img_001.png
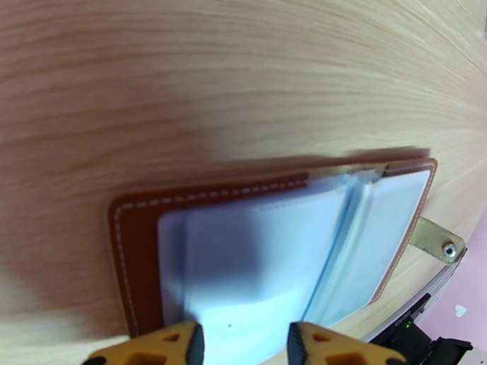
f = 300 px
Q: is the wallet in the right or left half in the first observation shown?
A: left
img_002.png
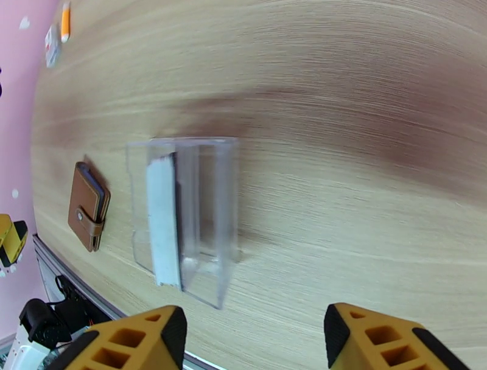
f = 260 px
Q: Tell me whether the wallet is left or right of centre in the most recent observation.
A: left
